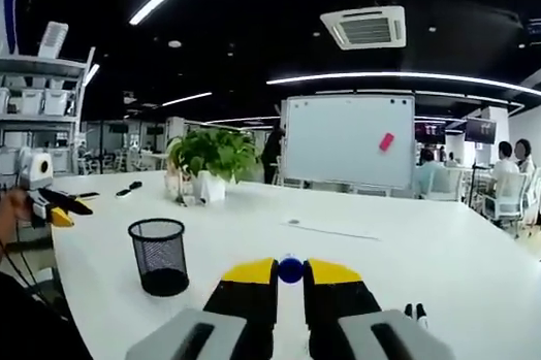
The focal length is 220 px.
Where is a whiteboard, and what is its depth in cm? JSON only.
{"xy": [333, 132], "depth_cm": 143.2}
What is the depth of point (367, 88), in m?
4.54
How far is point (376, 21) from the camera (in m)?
1.91
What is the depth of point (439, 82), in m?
3.58
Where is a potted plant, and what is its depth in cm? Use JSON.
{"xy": [217, 157], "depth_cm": 77.8}
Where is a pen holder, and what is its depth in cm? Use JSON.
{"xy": [166, 240], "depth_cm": 24.2}
